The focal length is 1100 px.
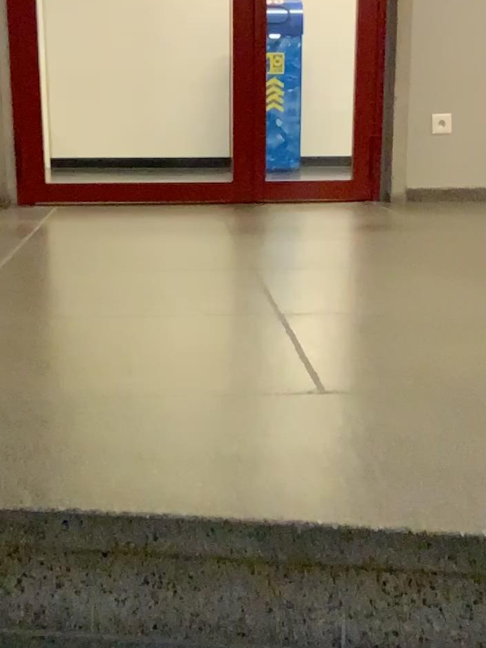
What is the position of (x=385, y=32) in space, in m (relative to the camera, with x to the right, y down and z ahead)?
(0.63, -1.29, 4.92)

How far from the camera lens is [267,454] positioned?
57.1 inches

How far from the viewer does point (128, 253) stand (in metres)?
3.32

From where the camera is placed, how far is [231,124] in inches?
198

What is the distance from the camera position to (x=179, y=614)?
130 centimetres

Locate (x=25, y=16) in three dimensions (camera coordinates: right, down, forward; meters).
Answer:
(-0.96, -1.35, 4.88)

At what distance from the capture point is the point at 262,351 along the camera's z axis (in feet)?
6.67

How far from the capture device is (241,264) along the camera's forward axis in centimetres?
311

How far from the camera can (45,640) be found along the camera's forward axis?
4.24 ft

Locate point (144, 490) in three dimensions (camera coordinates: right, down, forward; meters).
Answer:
(-0.12, 0.20, 1.33)

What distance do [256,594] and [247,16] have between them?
403 cm

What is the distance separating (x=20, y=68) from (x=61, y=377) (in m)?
3.36

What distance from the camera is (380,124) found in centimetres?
496

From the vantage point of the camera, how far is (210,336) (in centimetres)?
216
